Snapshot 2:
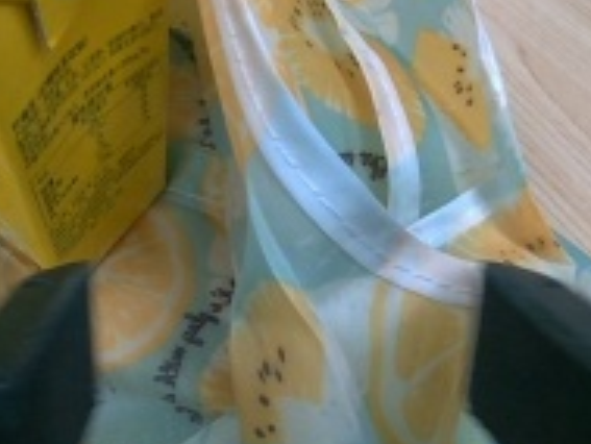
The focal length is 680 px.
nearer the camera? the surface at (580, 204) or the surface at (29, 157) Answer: The surface at (29, 157)
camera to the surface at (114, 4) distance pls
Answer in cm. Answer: 11.1 cm
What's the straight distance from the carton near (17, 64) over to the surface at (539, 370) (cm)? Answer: 8.2 cm
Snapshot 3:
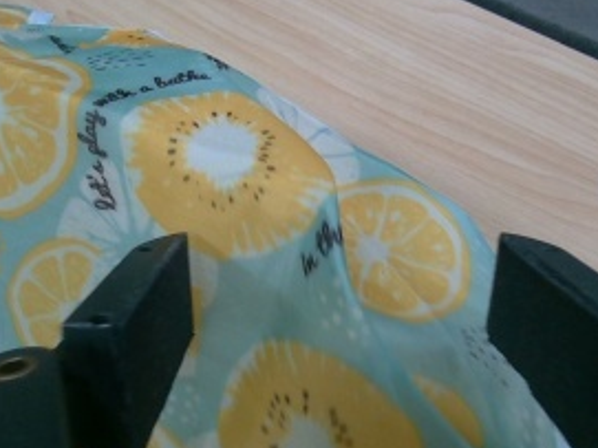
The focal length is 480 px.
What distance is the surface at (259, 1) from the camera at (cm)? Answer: 35.4 cm
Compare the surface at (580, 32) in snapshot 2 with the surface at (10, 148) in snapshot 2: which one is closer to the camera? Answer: The surface at (10, 148) in snapshot 2
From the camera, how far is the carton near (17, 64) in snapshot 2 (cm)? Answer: 9.8 cm
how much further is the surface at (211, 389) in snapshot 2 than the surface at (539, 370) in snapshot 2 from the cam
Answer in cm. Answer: 7.6 cm
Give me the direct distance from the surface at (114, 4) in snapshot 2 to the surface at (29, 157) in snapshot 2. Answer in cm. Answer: 2.9 cm
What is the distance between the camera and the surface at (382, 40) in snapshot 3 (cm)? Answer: 33.2 cm
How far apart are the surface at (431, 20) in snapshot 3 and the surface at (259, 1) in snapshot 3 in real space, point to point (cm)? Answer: 12.5 cm
